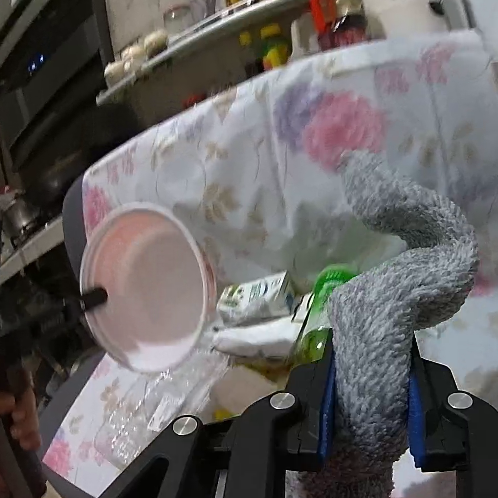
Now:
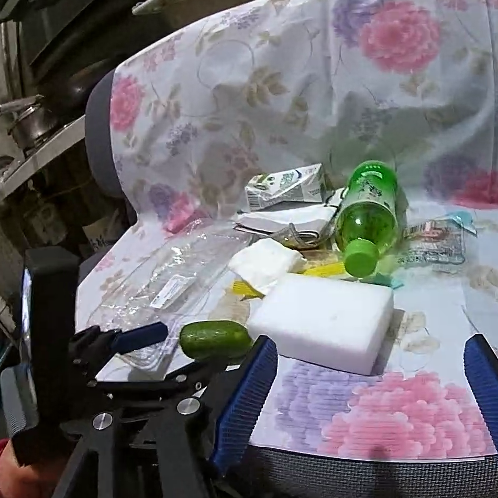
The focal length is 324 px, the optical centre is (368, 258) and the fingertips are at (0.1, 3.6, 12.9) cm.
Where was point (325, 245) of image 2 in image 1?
[294, 364]
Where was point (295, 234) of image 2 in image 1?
[264, 360]
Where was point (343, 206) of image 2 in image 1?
[306, 328]
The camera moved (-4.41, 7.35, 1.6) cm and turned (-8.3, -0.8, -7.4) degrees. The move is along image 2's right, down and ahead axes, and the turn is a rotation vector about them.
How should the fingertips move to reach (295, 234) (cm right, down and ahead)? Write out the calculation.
Same point in image 1: (264, 360)
Lens distortion: too large to triangulate
Estimated depth ≈ 33.6 cm
Right of the camera ≈ -7.8 cm
Down from the camera ≈ -2.5 cm
From the fingertips = (right, down, depth) − fingertips = (-7.8, -2.5, 33.6) − (0.1, 3.6, 12.9) = (-7.9, -6.1, 20.7) cm
Is that point where the fingertips would close? no
